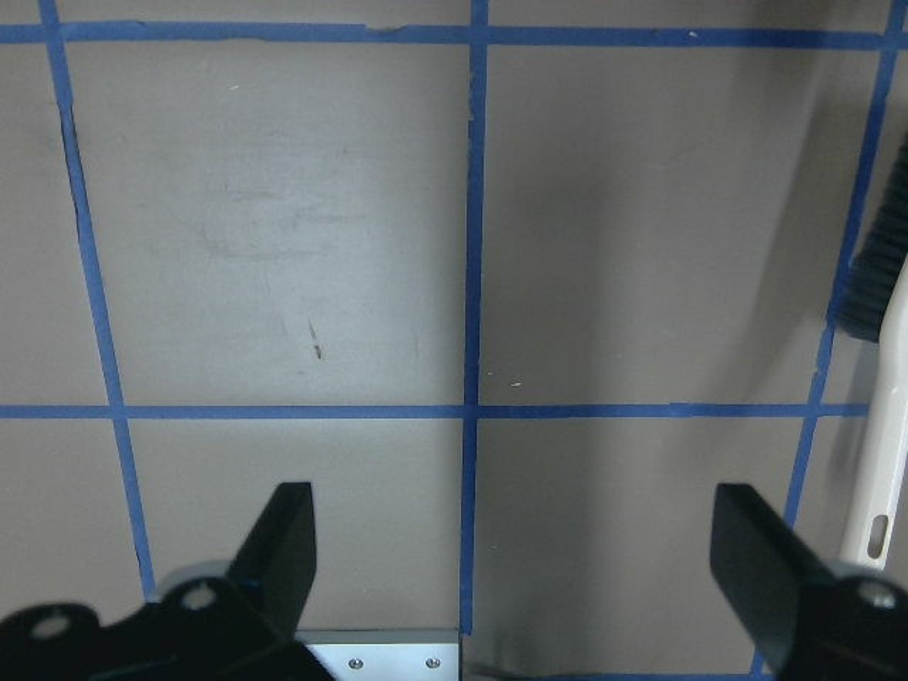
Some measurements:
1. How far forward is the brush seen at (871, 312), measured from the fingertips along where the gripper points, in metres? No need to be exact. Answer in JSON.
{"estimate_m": 0.26}
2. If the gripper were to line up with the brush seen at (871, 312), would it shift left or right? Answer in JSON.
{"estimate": "right"}
